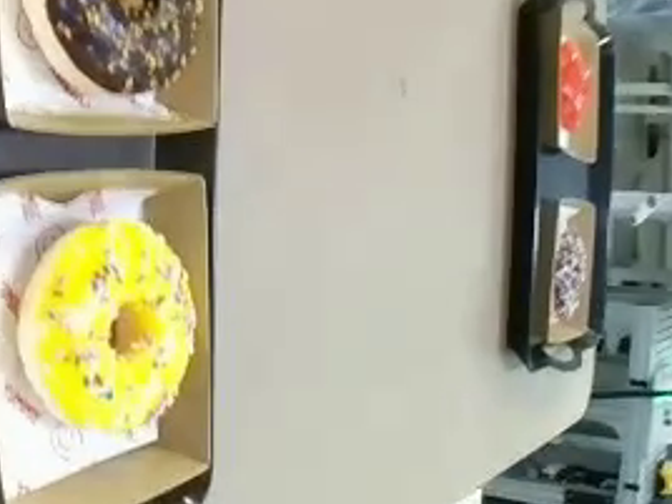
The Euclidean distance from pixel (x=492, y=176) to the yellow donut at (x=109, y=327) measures 0.52m.
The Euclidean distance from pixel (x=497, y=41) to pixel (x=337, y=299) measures 0.35m.
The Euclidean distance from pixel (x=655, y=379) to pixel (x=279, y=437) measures 2.09m.
